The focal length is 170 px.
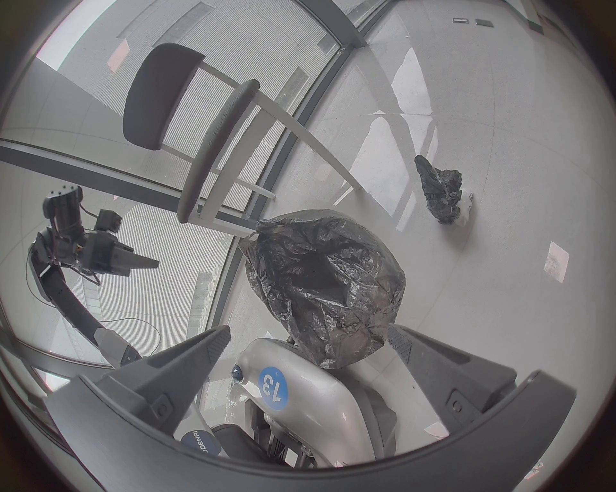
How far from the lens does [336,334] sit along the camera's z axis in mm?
235

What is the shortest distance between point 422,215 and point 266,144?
2.744 ft

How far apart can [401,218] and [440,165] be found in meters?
0.20

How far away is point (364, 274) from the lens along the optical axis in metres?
0.22

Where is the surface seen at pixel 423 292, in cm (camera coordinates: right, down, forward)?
(29.1, 11.4, 35.2)

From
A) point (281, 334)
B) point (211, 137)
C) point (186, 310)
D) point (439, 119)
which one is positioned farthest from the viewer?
point (186, 310)

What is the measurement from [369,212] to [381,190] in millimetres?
82

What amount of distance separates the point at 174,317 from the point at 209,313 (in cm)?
25.5

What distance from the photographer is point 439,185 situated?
24.4 centimetres

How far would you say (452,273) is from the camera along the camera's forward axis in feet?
1.02

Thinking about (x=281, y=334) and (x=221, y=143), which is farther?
(x=281, y=334)

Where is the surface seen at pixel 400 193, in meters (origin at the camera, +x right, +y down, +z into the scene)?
(0.272, -0.154, 0.434)

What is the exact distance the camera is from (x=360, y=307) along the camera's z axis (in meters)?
0.21

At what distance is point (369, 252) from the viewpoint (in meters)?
0.22

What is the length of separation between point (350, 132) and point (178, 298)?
133.0 cm

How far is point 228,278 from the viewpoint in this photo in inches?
38.54

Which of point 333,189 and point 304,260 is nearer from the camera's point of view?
point 304,260

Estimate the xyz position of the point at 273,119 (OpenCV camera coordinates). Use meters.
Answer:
(-0.070, -0.266, 0.292)

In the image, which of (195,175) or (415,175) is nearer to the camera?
(195,175)

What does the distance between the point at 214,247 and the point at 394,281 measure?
992 mm

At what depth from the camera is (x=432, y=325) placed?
0.32m

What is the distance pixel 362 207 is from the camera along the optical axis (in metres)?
0.52

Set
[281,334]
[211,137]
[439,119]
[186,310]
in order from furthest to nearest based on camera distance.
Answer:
[186,310] > [281,334] > [439,119] > [211,137]
